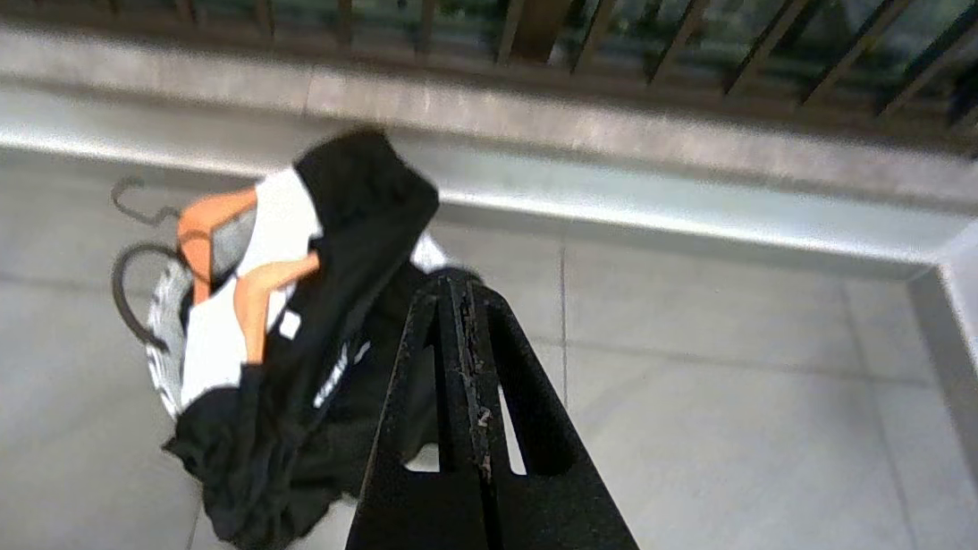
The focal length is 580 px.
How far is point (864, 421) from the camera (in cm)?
108.8
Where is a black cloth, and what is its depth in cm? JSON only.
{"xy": [270, 441], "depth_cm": 61.4}
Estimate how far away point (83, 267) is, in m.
1.076
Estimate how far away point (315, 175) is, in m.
0.772
